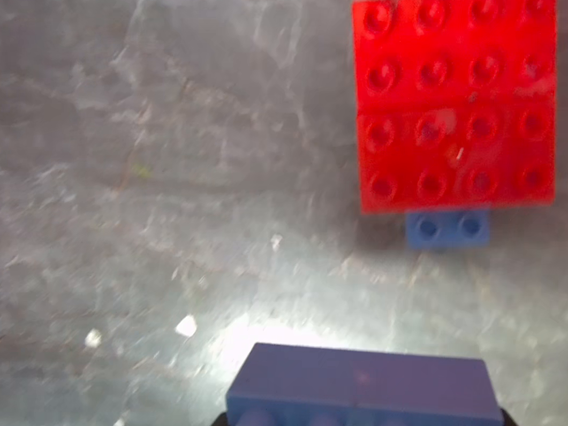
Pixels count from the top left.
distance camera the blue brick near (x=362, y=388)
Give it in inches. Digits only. 3.3
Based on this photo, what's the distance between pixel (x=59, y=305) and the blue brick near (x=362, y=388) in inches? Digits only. 6.8
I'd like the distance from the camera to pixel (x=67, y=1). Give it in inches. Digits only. 7.2
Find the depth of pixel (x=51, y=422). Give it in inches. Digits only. 8.3
